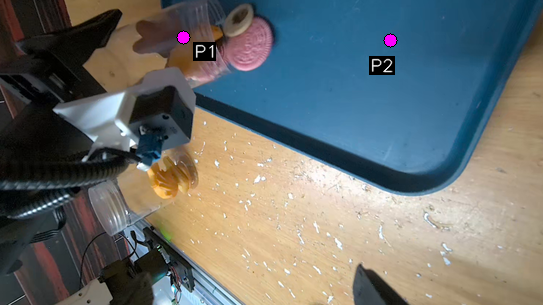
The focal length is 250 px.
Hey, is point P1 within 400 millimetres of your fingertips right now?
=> Yes.
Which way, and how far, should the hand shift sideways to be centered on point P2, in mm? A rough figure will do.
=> 86 millimetres right to line up with point P2.
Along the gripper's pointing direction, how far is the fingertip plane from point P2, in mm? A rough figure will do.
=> Point P2 is 104 millimetres ahead.
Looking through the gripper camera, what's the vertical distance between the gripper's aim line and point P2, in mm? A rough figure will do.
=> Go 73 millimetres up.
